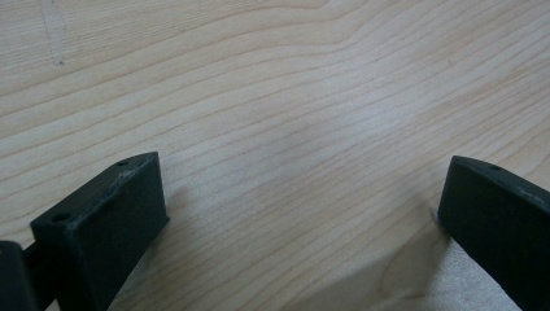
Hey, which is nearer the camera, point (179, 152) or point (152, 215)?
point (152, 215)
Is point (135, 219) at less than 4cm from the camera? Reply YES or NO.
NO.
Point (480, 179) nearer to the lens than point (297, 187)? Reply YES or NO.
YES.
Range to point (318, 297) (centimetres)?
8.9
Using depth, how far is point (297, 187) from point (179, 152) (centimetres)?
4.8
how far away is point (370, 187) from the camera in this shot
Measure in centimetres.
10.4
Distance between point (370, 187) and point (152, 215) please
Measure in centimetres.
7.4
